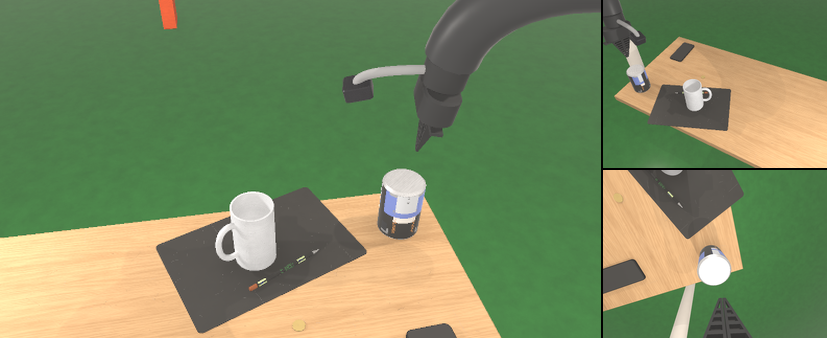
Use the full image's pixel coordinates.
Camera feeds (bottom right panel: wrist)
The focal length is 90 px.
1. how far left-right is the phone relative to the hand
Use mm.
286 mm left
2. How far does the hand need to go straight ahead to be even with the phone? Use mm.
Around 135 mm
3. How far across, left or right, is the coin from the jaws? Use mm.
246 mm left
4. How far does the hand need to go straight ahead to be even with the coin? Use mm.
Around 172 mm
